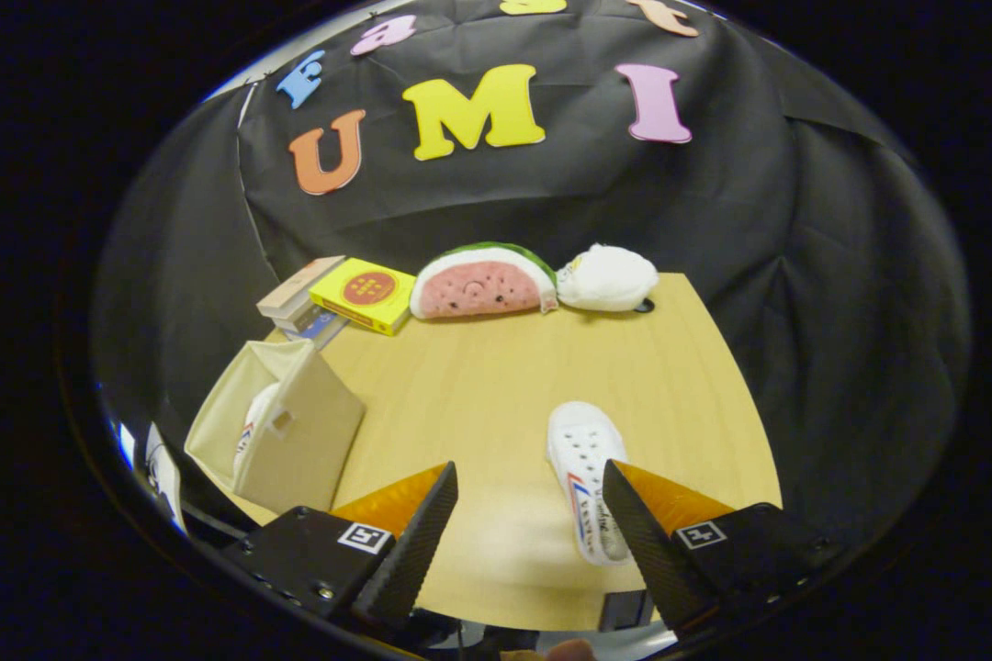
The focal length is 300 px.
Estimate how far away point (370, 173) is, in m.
0.64
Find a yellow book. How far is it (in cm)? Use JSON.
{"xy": [363, 290], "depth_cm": 59.7}
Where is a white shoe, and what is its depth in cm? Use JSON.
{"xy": [583, 432], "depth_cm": 30.5}
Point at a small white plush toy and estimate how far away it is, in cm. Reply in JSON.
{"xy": [607, 281], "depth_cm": 51.5}
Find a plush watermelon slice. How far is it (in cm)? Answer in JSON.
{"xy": [485, 278], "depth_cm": 54.9}
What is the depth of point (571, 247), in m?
0.78
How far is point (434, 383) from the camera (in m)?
0.46
